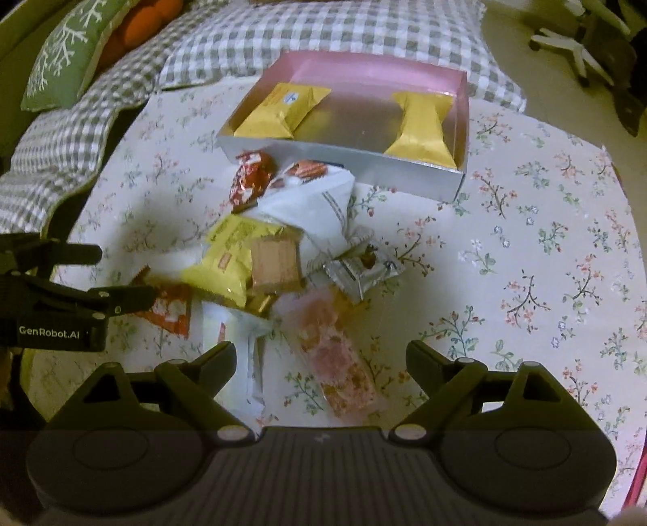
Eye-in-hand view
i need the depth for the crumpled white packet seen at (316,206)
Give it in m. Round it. 0.23 m.
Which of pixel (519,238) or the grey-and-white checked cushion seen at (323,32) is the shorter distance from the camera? Pixel (519,238).
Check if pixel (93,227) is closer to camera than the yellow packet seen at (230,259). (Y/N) N.
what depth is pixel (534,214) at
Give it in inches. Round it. 10 in.
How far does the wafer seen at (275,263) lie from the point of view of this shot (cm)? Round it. 24 cm.
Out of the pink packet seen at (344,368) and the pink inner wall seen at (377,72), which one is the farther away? The pink inner wall.
